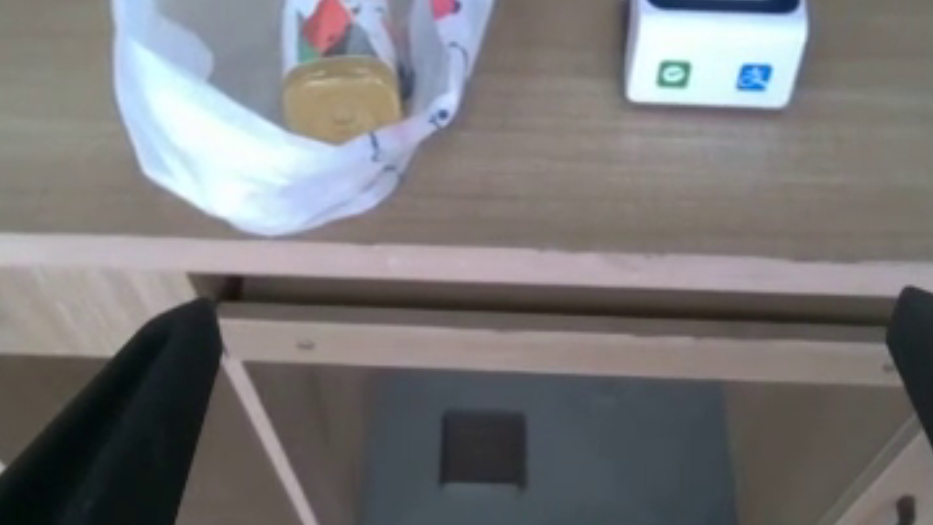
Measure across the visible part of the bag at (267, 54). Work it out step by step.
Physical size: about 18.2 cm
Endpoints: (116, 54), (476, 54)
Apparent size = 476 - 116 = 360 px
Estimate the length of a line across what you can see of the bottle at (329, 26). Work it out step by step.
Physical size: about 5.7 cm
Endpoints: (283, 26), (390, 26)
Apparent size = 390 - 283 = 107 px
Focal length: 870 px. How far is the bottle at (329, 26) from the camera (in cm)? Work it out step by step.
Distance from the camera = focal length * physical size / apparent size = 870 * 5.7 / 107 = 46.3 cm
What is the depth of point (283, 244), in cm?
45.7
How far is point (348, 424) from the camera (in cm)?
103.7
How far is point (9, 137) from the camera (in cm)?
50.5
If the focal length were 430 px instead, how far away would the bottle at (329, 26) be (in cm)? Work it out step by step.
Distance from the camera = focal length * physical size / apparent size = 430 * 5.7 / 107 = 22.9 cm
